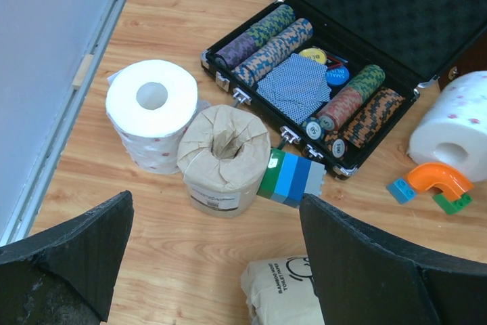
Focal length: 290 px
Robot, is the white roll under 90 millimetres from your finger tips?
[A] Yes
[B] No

B

